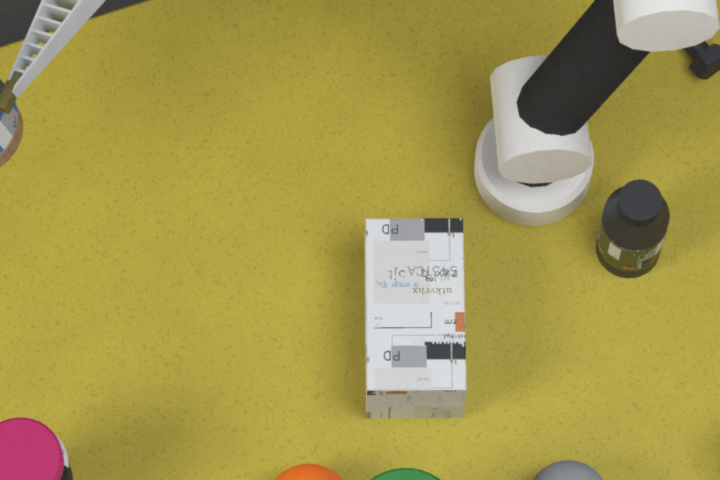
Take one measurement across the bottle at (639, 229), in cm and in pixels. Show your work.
True size ≈ 4.5 cm
Edges: (601, 220), (664, 236)
Size in pixels = √((664 - 601)² + (236 - 220)²) = 65 px
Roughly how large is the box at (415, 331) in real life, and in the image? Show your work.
True size ≈ 13.9 cm
Edges: (414, 218), (416, 417)
Size in pixels = √((416 - 414)² + (417 - 218)²) = 199 px
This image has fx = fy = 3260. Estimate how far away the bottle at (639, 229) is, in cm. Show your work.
Depth = focal length · true size / size in pixels = 3260 · 4.5 / 65 = 225.7 cm
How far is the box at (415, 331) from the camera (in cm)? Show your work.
Depth = focal length · true size / size in pixels = 3260 · 13.9 / 199 = 227.7 cm
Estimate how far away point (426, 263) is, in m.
2.240
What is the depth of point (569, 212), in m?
2.318
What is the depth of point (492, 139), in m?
2.306
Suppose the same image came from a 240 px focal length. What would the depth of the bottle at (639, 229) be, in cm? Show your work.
Depth = focal length · true size / size in pixels = 240 · 4.5 / 65 = 16.6 cm
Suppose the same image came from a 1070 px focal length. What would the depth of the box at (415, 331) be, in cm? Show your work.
Depth = focal length · true size / size in pixels = 1070 · 13.9 / 199 = 74.7 cm
